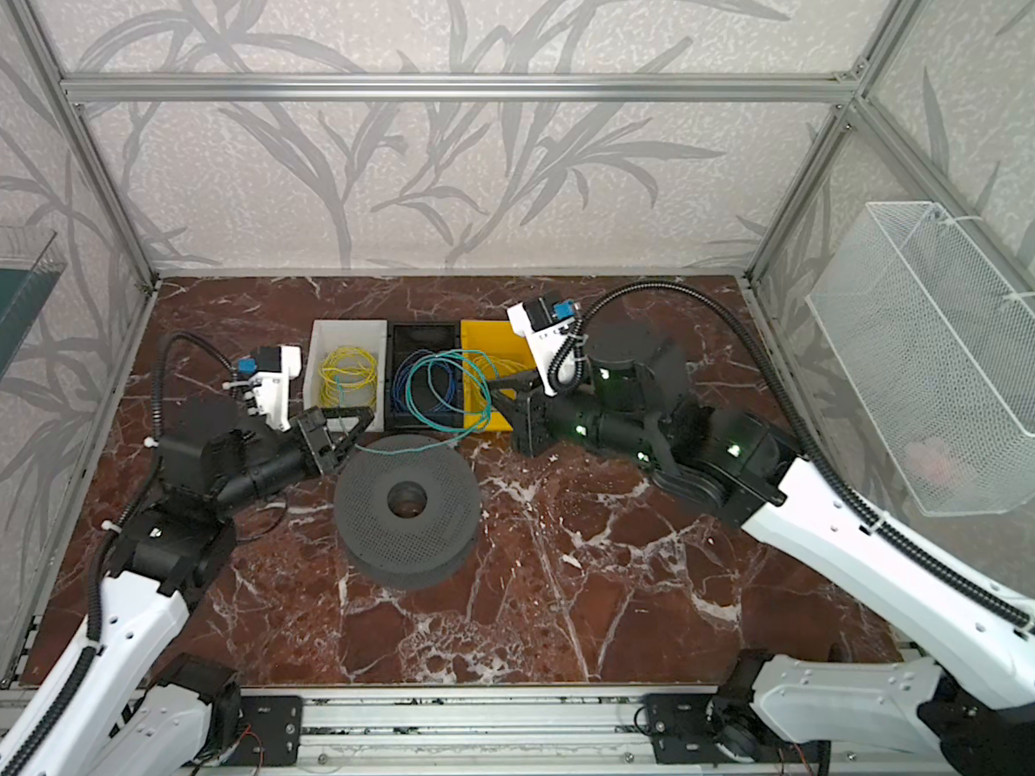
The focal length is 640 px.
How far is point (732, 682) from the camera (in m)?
0.67
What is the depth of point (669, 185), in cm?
114.4
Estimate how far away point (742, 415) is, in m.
0.49
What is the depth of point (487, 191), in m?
1.15
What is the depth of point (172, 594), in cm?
50.7
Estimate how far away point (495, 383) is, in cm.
66.4
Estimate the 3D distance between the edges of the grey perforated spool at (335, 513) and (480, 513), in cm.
19.5
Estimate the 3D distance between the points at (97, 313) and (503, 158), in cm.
75.4
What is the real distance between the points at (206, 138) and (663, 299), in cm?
86.2
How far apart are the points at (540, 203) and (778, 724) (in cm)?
83.4
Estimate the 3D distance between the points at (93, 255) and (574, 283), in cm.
87.0
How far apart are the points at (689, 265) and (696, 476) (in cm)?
90.1
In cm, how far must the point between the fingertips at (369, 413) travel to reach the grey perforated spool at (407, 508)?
27.1
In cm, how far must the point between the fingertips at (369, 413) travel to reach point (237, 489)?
17.2
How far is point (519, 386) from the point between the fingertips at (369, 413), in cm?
18.4
